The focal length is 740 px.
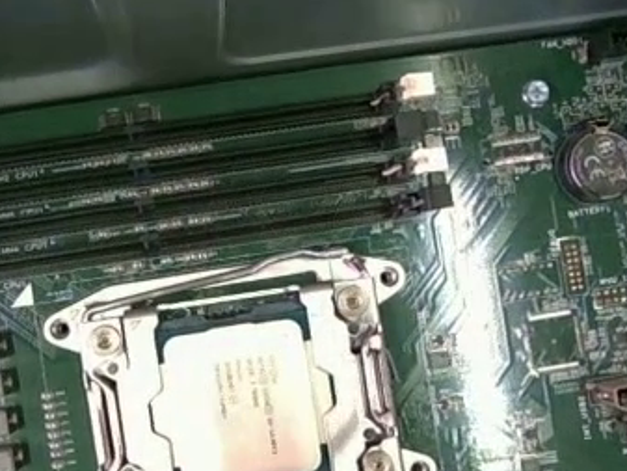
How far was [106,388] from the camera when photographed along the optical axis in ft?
0.645

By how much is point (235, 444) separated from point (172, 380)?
0.080 ft

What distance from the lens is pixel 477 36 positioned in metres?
0.220

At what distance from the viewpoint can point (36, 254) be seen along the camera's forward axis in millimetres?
201

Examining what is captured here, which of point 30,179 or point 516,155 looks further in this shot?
point 516,155

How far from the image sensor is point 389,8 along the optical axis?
190 millimetres

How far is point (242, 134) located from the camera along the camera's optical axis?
21.2 cm

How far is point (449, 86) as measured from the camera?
223 mm

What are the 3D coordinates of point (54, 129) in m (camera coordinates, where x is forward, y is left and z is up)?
(0.205, 0.073, 0.030)

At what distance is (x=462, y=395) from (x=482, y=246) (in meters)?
0.044

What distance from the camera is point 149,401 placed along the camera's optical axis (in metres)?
0.197

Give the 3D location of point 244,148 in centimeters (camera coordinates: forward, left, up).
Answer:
(21.1, 2.0, 2.5)

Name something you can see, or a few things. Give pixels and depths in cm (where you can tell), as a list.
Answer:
- thin wire locking lever [229,276]
- cpu cover [133,397]: 19.6 cm

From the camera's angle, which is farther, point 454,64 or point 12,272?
point 454,64

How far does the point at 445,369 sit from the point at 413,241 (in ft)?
0.125

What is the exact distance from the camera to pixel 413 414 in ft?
0.697

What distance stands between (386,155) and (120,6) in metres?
0.086
